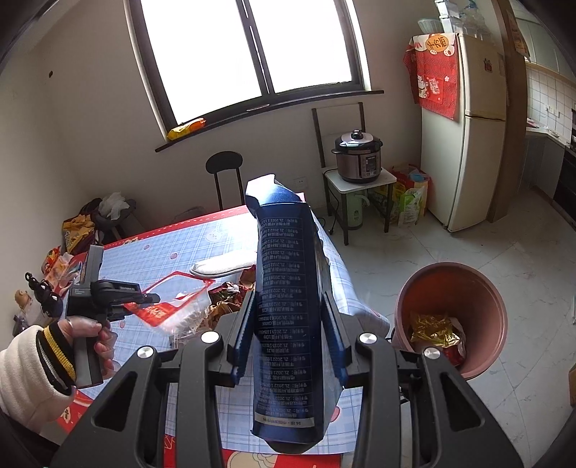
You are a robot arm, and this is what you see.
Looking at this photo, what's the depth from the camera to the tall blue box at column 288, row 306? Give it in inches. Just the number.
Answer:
3.9
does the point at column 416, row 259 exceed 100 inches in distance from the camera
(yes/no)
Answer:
no
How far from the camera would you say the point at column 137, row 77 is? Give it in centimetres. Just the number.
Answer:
86.2
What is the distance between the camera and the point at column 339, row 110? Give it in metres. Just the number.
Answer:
1.269
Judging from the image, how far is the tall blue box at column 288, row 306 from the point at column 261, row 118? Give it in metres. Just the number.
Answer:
1.395
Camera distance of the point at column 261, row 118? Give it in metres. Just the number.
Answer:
1.237
